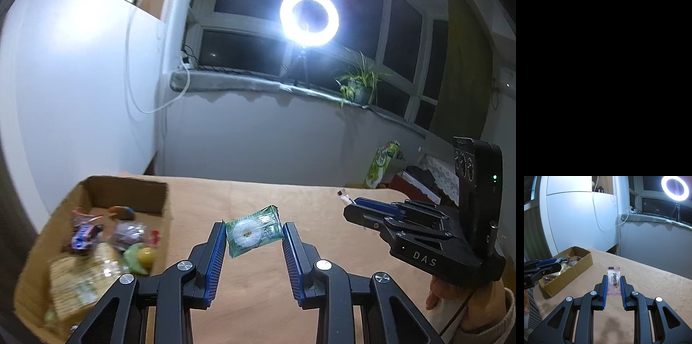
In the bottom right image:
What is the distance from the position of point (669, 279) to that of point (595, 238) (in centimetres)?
53.3

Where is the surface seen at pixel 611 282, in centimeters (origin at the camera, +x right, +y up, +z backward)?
(0.5, -3.5, -11.8)

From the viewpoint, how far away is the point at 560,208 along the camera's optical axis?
11.31 inches

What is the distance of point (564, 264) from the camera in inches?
12.15

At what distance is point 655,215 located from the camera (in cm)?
101.3

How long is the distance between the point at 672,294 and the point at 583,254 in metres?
0.424

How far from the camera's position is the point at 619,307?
0.639ft

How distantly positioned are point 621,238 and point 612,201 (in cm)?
40.1

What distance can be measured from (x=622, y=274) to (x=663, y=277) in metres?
0.169

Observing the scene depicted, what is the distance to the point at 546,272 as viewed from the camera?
0.106 metres

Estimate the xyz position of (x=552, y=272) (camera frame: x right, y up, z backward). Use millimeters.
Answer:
(-103, -24, -120)

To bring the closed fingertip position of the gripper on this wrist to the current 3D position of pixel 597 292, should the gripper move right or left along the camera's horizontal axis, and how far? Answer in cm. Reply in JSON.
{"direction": "left", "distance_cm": 2.1}

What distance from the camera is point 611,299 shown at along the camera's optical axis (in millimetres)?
219

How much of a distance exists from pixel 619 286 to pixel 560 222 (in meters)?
0.406

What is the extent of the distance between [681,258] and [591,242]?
2.588 feet

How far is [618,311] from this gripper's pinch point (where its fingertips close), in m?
0.124

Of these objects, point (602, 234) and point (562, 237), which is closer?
point (562, 237)

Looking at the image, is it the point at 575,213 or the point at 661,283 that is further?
the point at 575,213

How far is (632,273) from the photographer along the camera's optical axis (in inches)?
11.87

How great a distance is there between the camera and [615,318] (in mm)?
167

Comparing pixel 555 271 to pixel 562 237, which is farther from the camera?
pixel 562 237

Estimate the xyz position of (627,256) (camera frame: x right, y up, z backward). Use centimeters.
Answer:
(22.2, 3.9, -88.3)

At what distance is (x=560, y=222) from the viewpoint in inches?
12.73

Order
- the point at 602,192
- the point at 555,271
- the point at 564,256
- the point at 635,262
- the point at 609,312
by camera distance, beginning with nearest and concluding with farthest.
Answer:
the point at 555,271 < the point at 609,312 < the point at 635,262 < the point at 564,256 < the point at 602,192

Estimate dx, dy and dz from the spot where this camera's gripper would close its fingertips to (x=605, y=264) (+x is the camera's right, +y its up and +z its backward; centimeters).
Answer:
(-2.2, 1.3, -23.4)

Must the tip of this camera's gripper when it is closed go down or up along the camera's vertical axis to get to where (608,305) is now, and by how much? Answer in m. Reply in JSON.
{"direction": "down", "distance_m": 0.098}

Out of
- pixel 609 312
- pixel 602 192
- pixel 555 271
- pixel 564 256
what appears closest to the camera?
pixel 555 271
